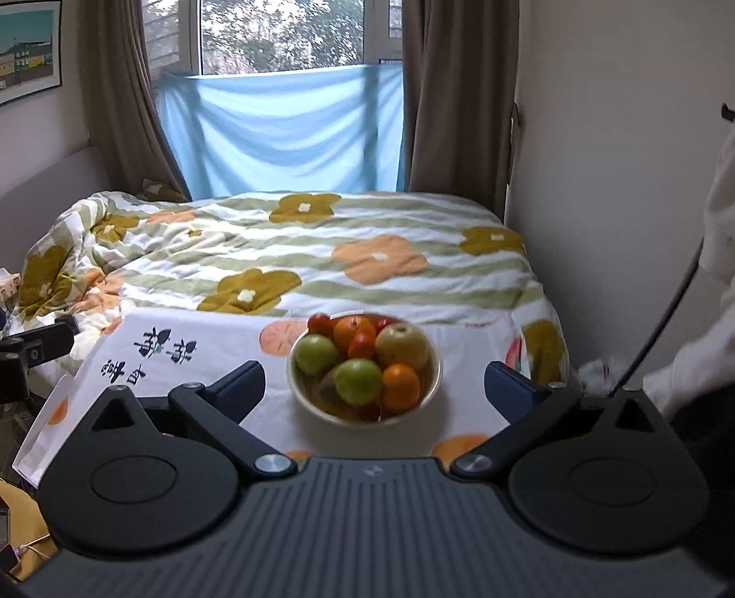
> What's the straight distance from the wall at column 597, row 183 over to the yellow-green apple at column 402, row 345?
32.8in
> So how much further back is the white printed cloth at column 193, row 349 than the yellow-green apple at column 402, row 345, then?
2.5in
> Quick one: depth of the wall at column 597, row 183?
32.3in
